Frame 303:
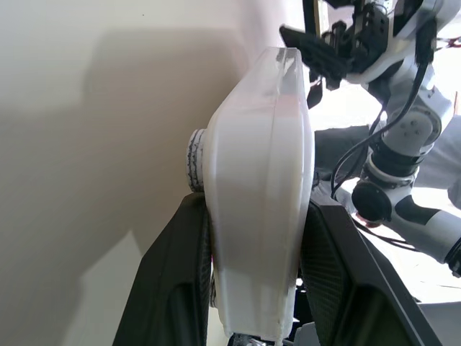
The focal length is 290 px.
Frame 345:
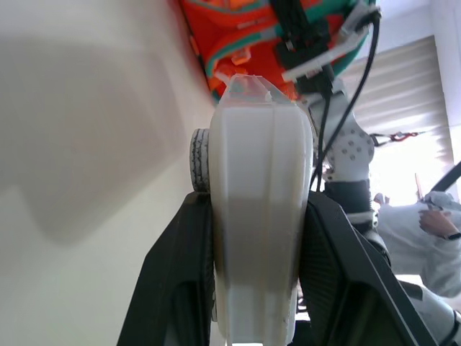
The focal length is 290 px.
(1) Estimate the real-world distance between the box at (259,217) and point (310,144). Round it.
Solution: ~0.02m
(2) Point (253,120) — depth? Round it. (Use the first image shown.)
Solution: It's 0.07m away.
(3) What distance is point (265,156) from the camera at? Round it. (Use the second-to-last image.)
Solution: Point (265,156) sits about 0.07m away.
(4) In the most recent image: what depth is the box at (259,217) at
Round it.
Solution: 0.07m.
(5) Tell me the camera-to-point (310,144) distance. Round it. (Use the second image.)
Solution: Around 0.07m.
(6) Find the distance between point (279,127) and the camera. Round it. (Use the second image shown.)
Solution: About 0.07m.
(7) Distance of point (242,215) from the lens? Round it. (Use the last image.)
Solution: About 0.07m.
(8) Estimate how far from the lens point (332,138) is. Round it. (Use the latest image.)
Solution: It's 0.32m away.
